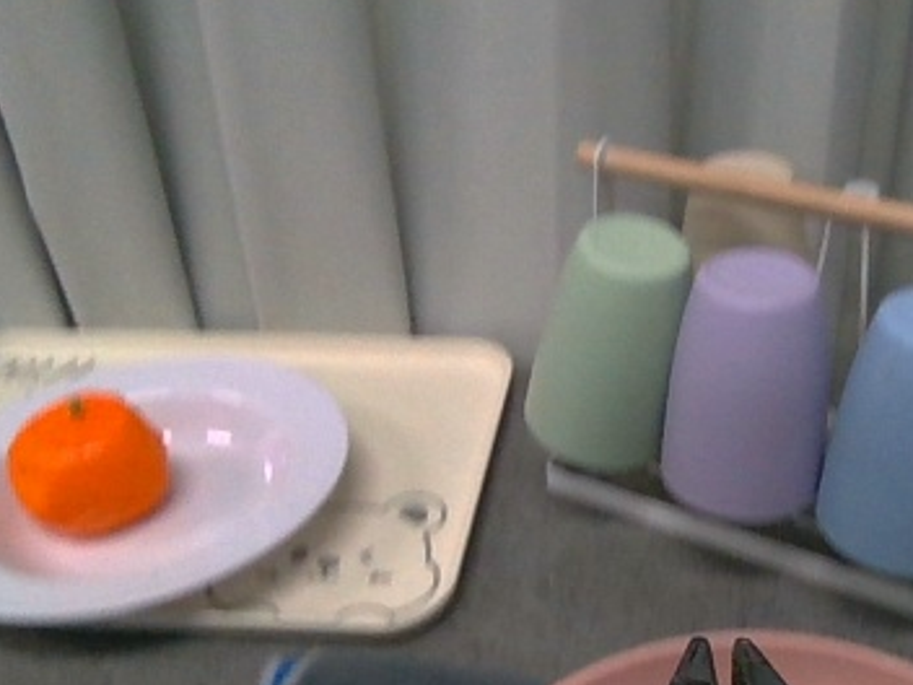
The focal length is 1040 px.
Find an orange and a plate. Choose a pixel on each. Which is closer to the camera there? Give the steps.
Orange: at (84, 460), depth ≈ 51.8 cm
Plate: at (252, 432), depth ≈ 61.9 cm
Compare the depths: 51.8 < 61.9
Closer to the camera: orange
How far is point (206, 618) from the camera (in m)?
0.494
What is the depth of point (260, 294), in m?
0.684
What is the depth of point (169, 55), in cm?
61.4
